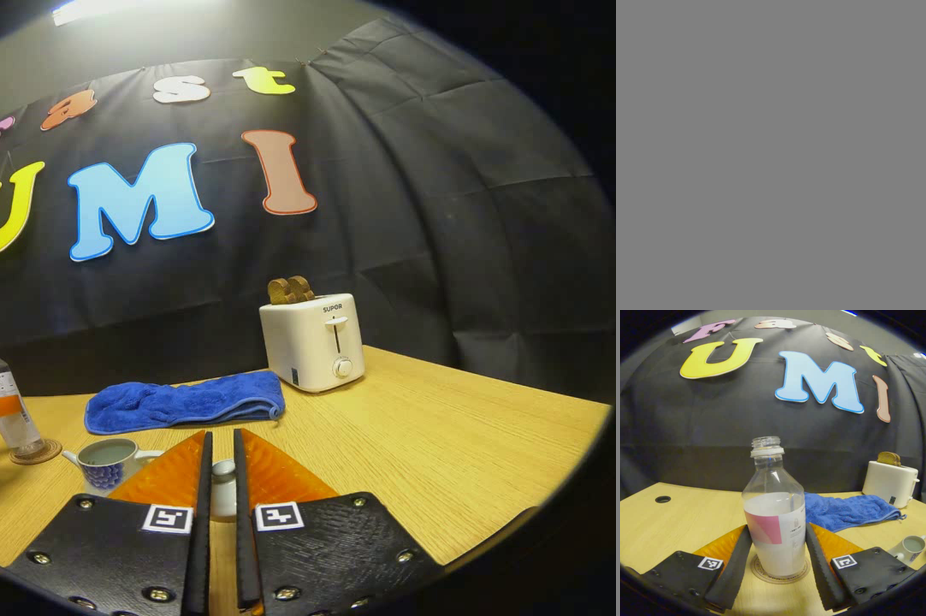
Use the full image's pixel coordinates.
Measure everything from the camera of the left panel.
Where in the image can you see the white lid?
[223, 489]

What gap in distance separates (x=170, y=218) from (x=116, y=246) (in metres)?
0.154

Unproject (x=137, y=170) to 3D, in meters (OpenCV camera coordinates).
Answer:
(-0.413, -0.428, 0.536)

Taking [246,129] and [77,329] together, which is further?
[246,129]

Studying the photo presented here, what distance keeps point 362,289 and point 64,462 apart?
0.737 meters

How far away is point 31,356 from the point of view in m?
0.414

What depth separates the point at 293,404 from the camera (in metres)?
0.387

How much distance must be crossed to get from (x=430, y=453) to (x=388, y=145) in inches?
31.88

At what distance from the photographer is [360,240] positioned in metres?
0.725

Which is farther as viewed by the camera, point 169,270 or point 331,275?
point 331,275

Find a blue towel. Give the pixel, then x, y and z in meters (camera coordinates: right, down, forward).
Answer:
[184, 399], at (-0.186, 0.166, 0.377)

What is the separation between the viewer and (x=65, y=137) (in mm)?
447

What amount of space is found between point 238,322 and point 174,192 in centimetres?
40.2

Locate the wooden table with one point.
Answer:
[441, 445]

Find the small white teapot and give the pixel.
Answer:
(108,462)

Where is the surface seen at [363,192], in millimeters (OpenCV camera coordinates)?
(180, -362, 715)

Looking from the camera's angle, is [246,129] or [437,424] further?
[246,129]

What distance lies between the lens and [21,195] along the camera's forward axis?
1.249 ft

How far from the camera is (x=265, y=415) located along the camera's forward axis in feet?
1.117

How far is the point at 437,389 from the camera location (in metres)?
0.349

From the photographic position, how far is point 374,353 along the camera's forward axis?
609mm

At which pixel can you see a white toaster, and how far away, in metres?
(312, 343), 0.411 metres
